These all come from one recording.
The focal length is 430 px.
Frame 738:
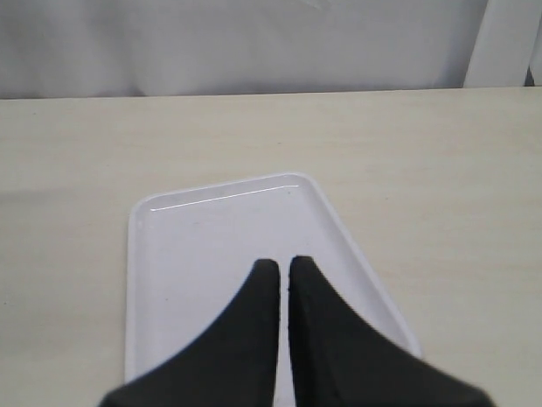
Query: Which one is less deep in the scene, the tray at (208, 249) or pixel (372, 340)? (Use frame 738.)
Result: That would be pixel (372, 340).
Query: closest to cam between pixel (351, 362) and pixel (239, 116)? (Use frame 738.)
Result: Pixel (351, 362) is closer to the camera.
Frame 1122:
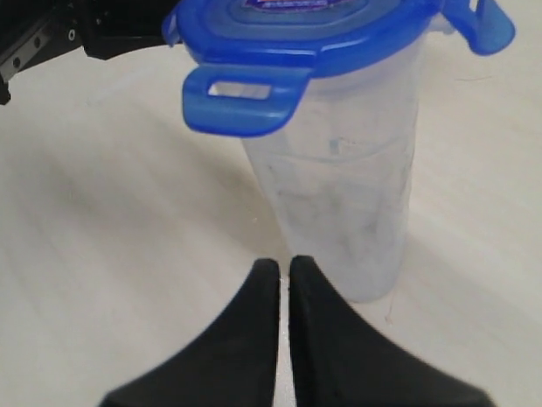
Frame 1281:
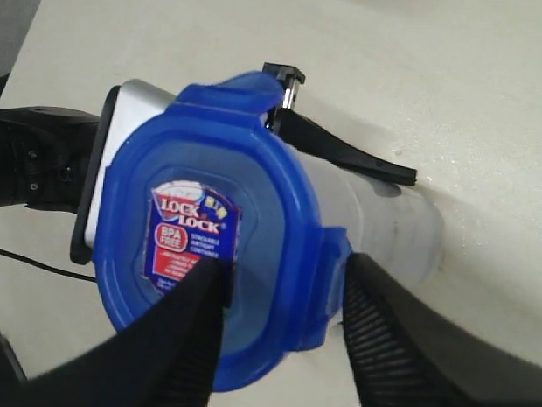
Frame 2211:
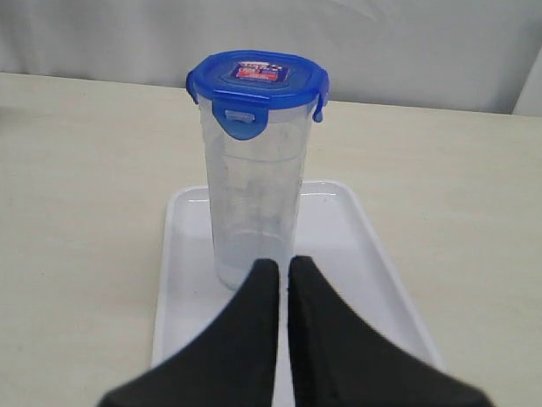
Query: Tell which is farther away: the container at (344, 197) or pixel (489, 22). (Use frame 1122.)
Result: The container at (344, 197) is further.
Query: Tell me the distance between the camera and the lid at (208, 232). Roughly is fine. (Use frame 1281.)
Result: 12 cm or so.
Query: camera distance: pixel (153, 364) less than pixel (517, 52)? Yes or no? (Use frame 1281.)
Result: yes
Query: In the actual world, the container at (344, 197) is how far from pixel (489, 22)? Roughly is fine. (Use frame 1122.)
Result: Straight line: 8 cm.
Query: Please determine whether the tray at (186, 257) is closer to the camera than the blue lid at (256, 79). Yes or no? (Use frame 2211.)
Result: no
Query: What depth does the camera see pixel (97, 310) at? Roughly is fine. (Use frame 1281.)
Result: Close to 41 cm.
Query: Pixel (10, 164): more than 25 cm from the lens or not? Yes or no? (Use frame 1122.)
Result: yes
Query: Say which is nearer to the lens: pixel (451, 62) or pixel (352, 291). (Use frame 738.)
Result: I'd say pixel (352, 291).
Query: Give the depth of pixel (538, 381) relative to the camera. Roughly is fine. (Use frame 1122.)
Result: 21 cm.
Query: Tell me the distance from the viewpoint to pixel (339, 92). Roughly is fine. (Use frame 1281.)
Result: About 29 cm.
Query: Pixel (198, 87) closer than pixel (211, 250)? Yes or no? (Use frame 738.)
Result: no
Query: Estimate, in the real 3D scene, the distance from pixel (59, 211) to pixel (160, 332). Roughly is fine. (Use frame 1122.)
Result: Straight line: 15 cm.
